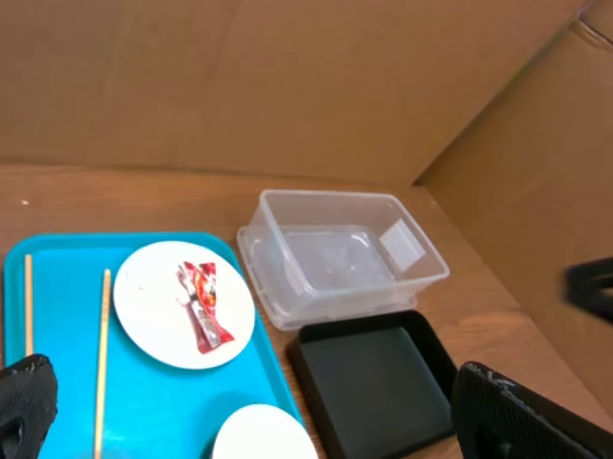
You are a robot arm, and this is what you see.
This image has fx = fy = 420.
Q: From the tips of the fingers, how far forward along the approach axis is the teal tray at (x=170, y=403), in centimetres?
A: 25.6cm
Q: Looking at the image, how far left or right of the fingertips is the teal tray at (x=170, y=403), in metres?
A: 0.094m left
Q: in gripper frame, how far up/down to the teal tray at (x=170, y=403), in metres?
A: 0.302m down
